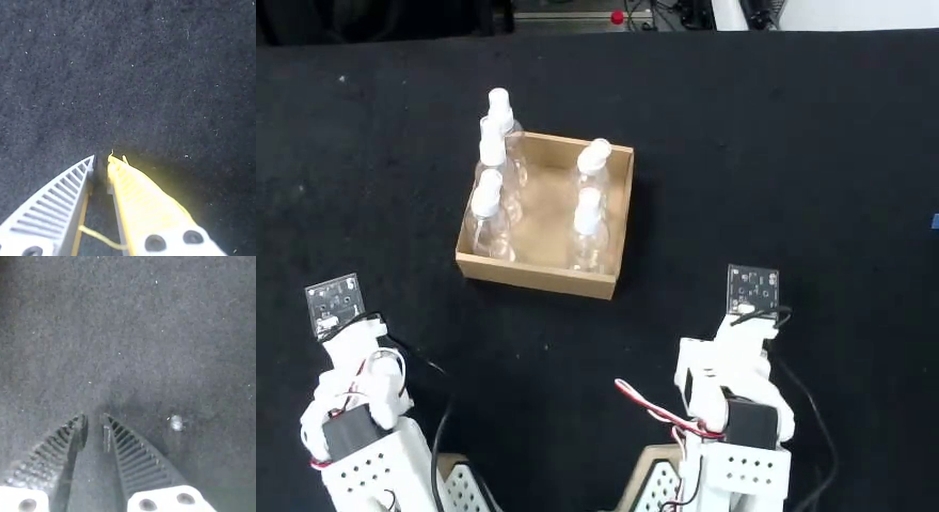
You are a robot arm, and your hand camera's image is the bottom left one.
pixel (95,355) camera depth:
146 mm
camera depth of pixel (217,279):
149 mm
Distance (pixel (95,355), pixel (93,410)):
33 mm
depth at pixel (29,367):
145 mm
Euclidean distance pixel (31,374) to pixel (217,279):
126 mm
